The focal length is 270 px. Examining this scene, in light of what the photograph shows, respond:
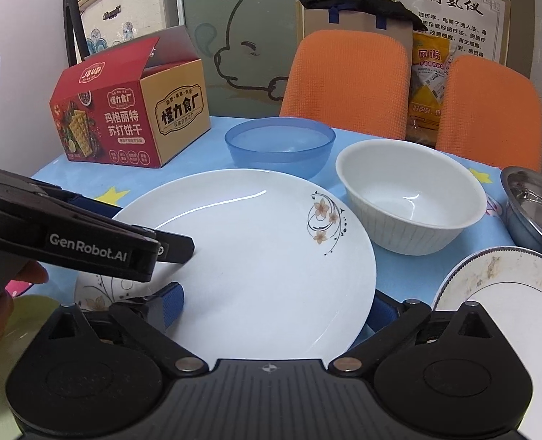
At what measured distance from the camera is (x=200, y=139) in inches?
13.63

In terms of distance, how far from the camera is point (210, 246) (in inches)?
7.30

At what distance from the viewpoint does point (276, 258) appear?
0.574 feet

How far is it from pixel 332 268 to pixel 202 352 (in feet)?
0.284

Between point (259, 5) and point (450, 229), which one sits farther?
point (259, 5)

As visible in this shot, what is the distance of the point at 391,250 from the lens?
0.549 feet

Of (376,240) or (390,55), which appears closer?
(376,240)

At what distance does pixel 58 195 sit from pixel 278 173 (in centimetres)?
16.6

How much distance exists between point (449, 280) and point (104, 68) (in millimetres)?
392

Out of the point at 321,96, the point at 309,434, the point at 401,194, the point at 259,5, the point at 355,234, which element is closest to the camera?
the point at 309,434

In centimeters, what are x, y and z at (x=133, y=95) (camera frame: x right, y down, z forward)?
(-14.5, -13.1, 23.6)

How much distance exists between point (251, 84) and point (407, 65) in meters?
0.953

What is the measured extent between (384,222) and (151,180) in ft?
0.776

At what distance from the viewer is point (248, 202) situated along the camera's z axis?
206mm

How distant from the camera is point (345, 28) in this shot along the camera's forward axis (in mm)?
777

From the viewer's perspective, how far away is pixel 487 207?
200 millimetres

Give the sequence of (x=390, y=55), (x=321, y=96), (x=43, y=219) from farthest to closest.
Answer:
(x=321, y=96) > (x=390, y=55) > (x=43, y=219)

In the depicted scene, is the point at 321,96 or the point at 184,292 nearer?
the point at 184,292

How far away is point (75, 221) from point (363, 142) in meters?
0.204

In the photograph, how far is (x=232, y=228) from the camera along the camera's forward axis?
0.196m

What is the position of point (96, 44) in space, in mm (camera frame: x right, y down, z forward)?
(-1450, -1461, 1539)

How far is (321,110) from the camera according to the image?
72.4 centimetres

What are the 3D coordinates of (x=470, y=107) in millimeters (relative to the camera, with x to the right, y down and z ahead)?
(544, -308, 540)
